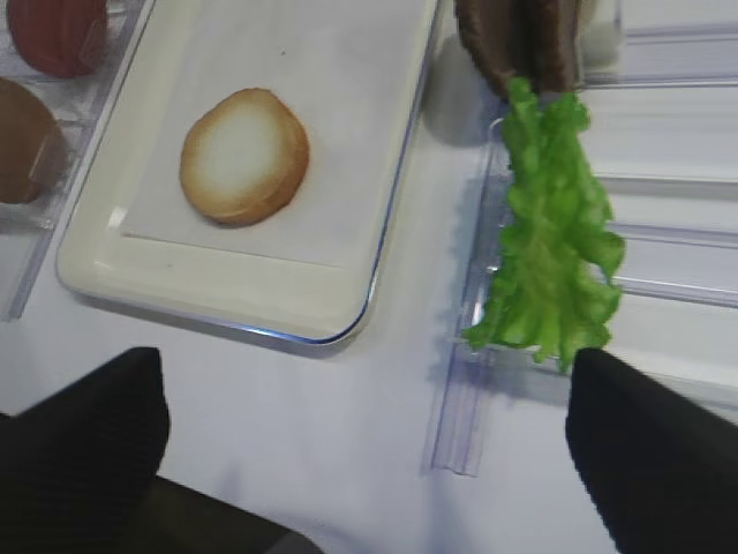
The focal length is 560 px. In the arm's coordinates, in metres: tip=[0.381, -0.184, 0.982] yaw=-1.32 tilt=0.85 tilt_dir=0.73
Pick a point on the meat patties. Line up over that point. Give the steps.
Meat patties: at (21, 144)
Going straight down, the gripper lands at: (536, 426)
Gap right in the image ≈ -0.357 m
Gap up in the image ≈ 0.212 m
Image right, in the arm's axes = (cos(yaw), sin(yaw)) = (cos(-1.32), sin(-1.32)) = (0.248, -0.969)
Image up, in the arm's axes = (-sin(yaw), cos(yaw)) = (0.969, 0.248)
Move = gap right · image right + gap up · image up = -0.357 · (0.248, -0.969) + 0.212 · (0.969, 0.248) = (0.117, 0.399) m
Target = tip + move = (0.381, -0.184) + (0.117, 0.399) = (0.498, 0.215) m
Length of the move = √(0.117² + 0.399²) = 0.416 m
Lined up before moving (within 0.02 m)? 0.416 ≥ 0.02, so no
